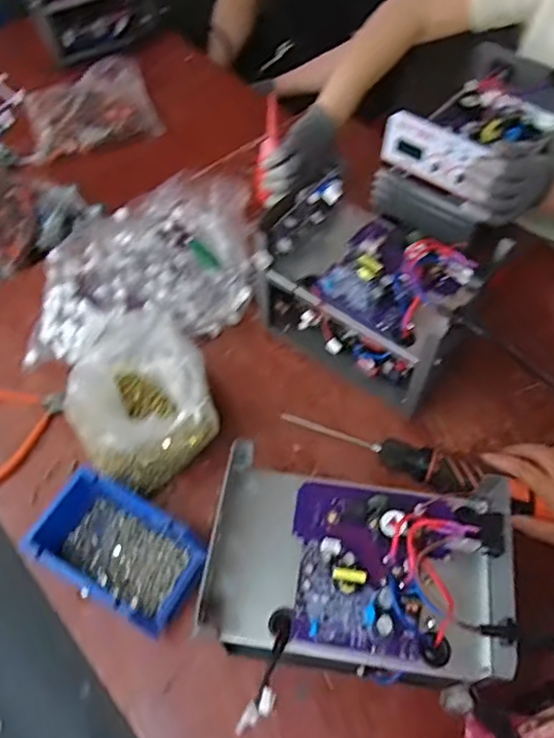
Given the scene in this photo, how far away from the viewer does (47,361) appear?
2.582 feet

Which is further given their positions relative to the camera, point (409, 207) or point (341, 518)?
point (409, 207)

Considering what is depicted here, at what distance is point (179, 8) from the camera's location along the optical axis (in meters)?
1.897

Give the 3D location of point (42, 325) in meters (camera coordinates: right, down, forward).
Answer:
(-0.300, -0.056, 0.759)

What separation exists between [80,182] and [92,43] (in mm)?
354

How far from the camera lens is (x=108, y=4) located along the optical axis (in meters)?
1.204

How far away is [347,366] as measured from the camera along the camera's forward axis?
0.755 meters

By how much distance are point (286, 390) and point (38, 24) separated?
93.4cm

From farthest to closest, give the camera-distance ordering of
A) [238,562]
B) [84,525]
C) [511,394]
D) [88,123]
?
1. [88,123]
2. [511,394]
3. [84,525]
4. [238,562]

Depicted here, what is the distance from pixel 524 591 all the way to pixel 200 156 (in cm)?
94.3

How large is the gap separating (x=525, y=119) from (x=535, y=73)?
0.188ft

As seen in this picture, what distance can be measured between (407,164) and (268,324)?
0.263 meters

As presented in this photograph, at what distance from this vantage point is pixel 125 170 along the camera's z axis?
112.7 centimetres

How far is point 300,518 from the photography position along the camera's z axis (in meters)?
0.524

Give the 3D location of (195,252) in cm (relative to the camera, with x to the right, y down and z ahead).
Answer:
(-11.2, -15.9, 81.1)

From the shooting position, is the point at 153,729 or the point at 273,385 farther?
the point at 273,385

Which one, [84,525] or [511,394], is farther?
[511,394]

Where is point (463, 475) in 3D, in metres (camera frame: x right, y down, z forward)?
(0.201, 0.114, 0.638)

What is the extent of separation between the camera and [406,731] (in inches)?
21.77

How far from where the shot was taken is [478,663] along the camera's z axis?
46.5 cm

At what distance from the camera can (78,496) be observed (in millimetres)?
614

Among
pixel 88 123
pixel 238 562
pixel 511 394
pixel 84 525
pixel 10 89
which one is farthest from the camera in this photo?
pixel 10 89

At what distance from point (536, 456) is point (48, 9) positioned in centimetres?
117.5
